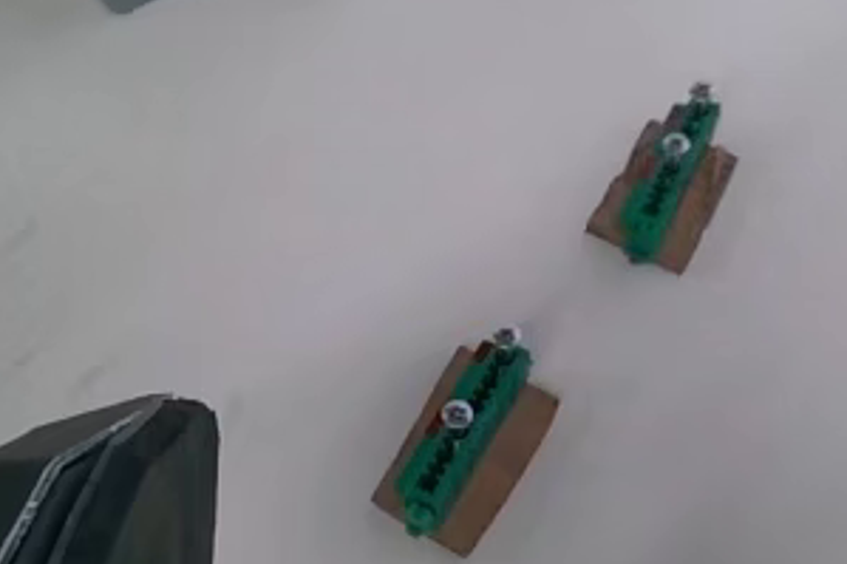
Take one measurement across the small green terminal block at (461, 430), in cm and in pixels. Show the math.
Real size ~ 4.7 cm
Edges: (405, 526), (518, 336)
Size in pixels = sqrt((518 - 405)**2 + (526 - 336)**2) = 221 px
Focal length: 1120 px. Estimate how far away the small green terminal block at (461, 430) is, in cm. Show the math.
Distance = focal length * real size / size in pixels = 1120 * 4.7 / 221 = 23.8 cm
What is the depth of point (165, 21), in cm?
30.5
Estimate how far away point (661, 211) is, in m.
0.264
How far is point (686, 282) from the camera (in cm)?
27.0
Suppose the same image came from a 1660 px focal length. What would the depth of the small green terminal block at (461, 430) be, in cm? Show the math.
Distance = focal length * real size / size in pixels = 1660 * 4.7 / 221 = 35.3 cm
